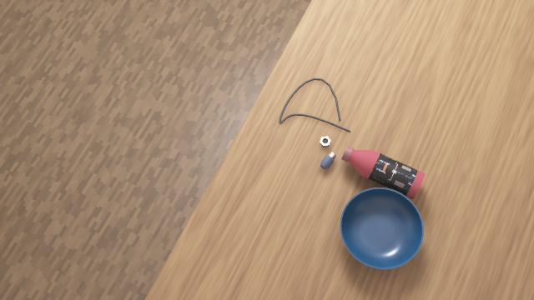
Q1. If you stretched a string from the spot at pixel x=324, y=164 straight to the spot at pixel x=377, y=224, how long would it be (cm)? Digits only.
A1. 15.5

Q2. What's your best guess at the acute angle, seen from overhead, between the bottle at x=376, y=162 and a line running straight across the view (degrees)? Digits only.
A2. 27

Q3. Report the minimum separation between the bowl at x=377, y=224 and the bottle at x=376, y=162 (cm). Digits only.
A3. 0.7

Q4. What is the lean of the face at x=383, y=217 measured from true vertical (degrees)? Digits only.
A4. 89

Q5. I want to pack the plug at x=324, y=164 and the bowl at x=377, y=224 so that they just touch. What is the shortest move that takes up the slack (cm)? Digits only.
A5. 8.4

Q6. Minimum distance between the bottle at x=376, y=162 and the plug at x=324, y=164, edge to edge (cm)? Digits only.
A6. 1.3

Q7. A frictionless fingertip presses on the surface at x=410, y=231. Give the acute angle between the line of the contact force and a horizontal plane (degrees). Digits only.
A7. 49

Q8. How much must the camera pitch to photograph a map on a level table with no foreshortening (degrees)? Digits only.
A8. 21

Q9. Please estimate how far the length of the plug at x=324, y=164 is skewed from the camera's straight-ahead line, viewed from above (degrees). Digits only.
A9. 43

